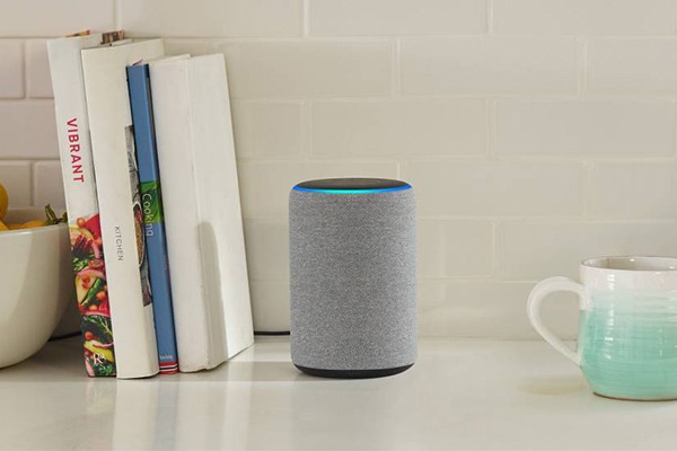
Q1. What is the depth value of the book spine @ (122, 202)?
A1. The book spine @ (122, 202) sits about 1.31 m away.

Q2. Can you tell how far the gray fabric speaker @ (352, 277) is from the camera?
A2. Close to 1.30 m.

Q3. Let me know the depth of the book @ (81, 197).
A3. Its depth is about 1.31 m.

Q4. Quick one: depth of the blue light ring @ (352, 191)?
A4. I'd say 1.30 m.

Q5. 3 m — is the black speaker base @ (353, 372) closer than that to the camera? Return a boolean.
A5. true

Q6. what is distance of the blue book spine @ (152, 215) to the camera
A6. It's roughly 1.33 m from the lens.

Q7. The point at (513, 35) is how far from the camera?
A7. 1.44 m.

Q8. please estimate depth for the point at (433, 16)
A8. Depth: 1.44 m.

